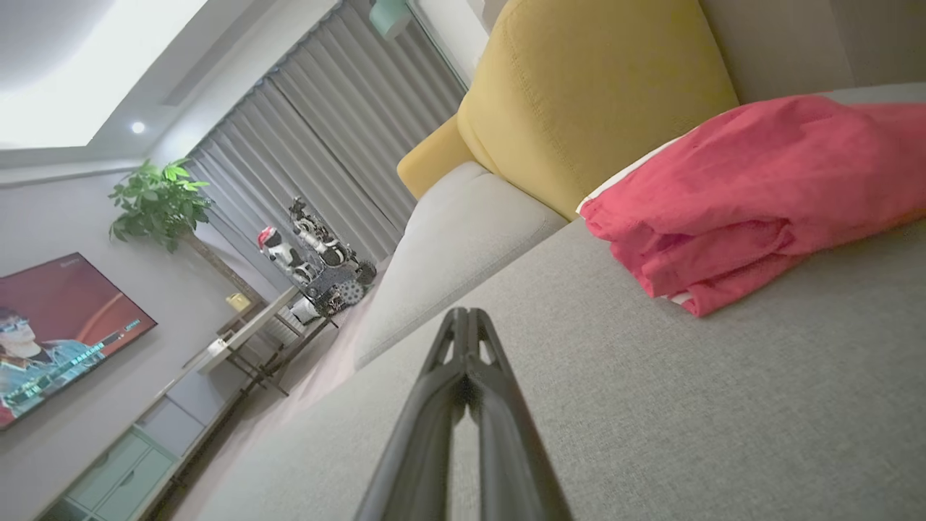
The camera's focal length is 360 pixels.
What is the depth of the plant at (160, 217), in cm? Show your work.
Actual span ≈ 62.5 cm
Opposite edges: (160, 169), (161, 244)
Apparent span = √((161 - 160)² + (244 - 169)²) = 75 px
Distance from the camera = focal length · actual span / apparent span = 360 · 62.5 / 75 = 300.0 cm
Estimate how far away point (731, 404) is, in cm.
18.3
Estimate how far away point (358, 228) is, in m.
3.897
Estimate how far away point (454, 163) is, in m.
2.835
